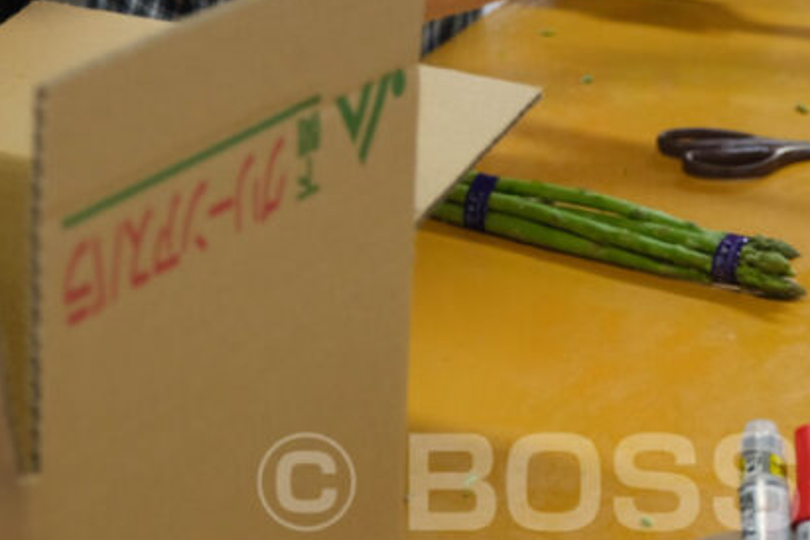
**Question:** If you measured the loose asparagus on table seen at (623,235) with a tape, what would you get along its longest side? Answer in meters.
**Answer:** 0.211m, roughly.

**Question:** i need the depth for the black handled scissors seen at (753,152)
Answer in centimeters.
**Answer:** That's 187.2cm.

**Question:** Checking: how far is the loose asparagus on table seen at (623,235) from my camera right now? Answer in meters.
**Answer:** Close to 1.743m.

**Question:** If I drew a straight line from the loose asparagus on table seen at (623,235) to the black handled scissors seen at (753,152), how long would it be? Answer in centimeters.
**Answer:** About 16.5cm apart.

